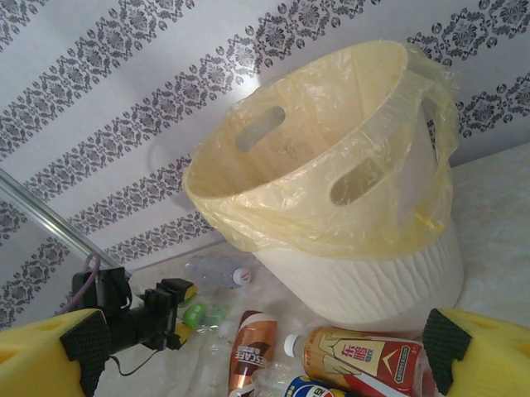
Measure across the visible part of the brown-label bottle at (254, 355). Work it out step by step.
True size ≈ 5.9 cm
Edges: (231, 351), (271, 359)
Apparent size = √((271 − 231)² + (359 − 351)²) = 41 px
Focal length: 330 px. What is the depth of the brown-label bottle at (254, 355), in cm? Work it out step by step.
Distance = focal length × true size ÷ apparent size = 330 × 5.9 ÷ 41 = 47.5 cm
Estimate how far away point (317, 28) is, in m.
0.487
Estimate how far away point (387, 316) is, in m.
0.364
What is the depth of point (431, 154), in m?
0.275
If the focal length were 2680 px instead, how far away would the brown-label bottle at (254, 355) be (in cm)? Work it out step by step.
Distance = focal length × true size ÷ apparent size = 2680 × 5.9 ÷ 41 = 385.7 cm
